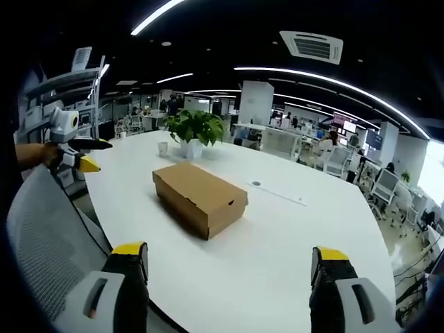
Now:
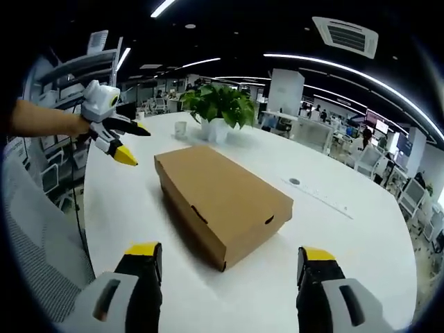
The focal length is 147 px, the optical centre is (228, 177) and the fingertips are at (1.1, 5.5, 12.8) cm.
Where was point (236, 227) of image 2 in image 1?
[212, 205]
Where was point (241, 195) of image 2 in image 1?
[213, 190]
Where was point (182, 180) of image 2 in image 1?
[177, 184]
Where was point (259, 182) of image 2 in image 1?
[224, 182]
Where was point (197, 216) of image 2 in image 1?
[189, 202]
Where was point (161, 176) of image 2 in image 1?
[157, 185]
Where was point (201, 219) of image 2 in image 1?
[192, 203]
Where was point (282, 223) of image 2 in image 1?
[244, 208]
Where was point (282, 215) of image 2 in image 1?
[241, 202]
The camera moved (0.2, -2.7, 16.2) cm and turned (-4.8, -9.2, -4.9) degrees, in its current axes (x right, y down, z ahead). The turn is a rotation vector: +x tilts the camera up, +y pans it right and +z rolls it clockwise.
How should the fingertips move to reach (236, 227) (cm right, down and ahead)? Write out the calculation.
Same point in image 1: (212, 205)
Lens distortion: small
With the camera's turn undone = (212, 205) rotated by (4.8, 9.2, 4.9) degrees = (234, 192)
Disparity in y = 192 - 227 = -35 px
Pixels from centre = 192 - 177 = 15 px
Depth = (focal length * move down - pixels from centre * move ahead) / disparity = (147 * (-2.7) - 15 * 16.2) / (-35) = (-396.9 - 243) / (-35) = -639.9 / (-35) = 18.3 cm
Right of the camera: about 1.0 cm
Down from the camera: about 6.4 cm
From the fingertips = (right, down, depth) - fingertips = (1.0, 6.4, 18.3) - (1.1, 5.5, 12.8) = (-0.1, 0.9, 5.5) cm
Between the fingers? no
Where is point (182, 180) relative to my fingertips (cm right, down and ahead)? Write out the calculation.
Same point in image 1: (177, 184)
Lens distortion: too large to triangulate
Depth by eye: about 25.3 cm
Right of the camera: about -8.2 cm
Down from the camera: about 0.4 cm
From the fingertips = (right, down, depth) - fingertips = (-8.2, 0.4, 25.3) - (1.1, 5.5, 12.8) = (-9.3, -5.1, 12.5) cm
Between the fingers? no
